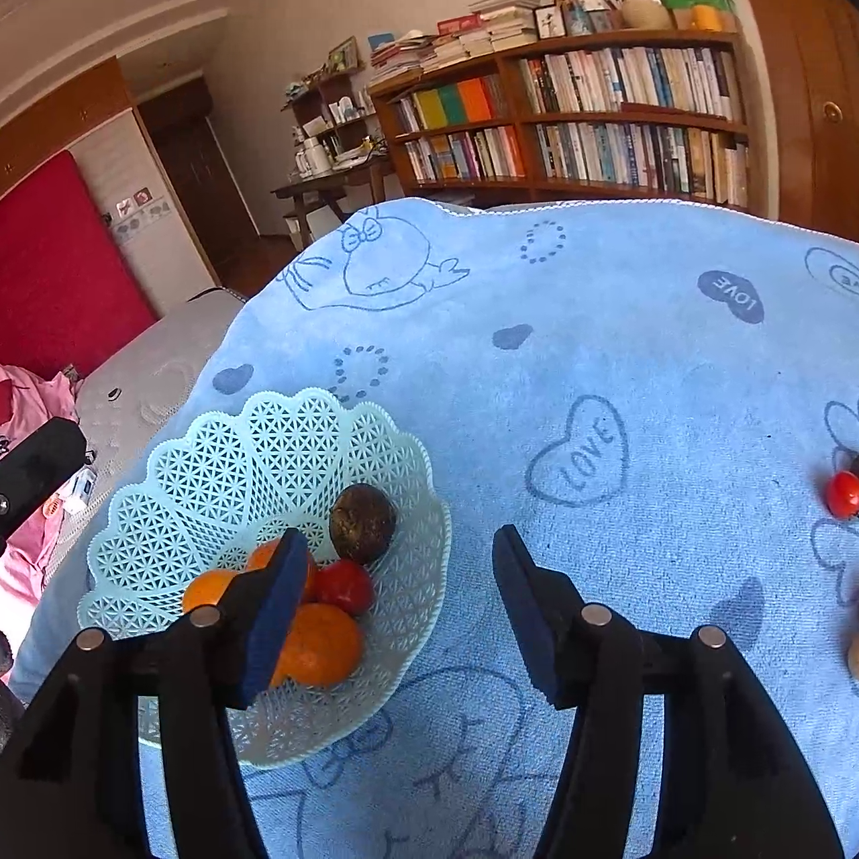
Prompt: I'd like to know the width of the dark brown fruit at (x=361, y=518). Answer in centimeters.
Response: 3.3cm.

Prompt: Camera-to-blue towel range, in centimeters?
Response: 23.6cm.

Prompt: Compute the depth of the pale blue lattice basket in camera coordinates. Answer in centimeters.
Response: 26.0cm.

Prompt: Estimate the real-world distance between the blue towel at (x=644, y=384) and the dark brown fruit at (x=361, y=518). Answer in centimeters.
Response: 19.7cm.

